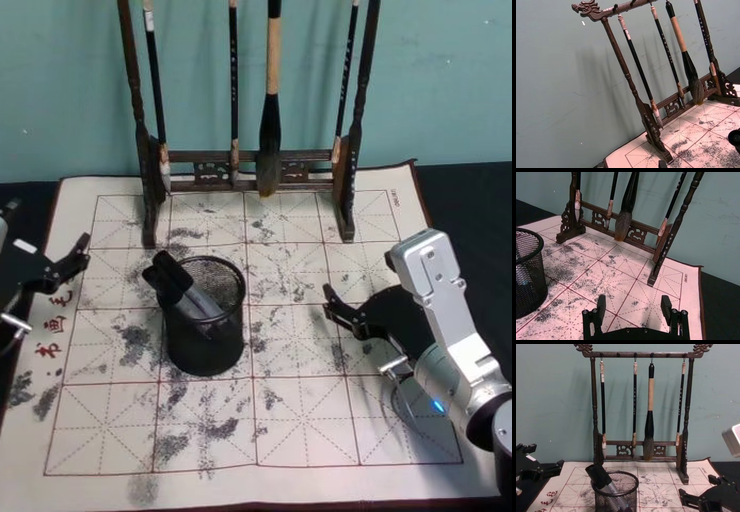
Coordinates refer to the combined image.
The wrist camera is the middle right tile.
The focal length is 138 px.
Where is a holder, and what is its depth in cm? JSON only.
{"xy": [528, 277], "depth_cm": 17.2}
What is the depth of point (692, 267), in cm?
39.4
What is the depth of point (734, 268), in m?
0.370
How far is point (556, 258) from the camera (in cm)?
30.6
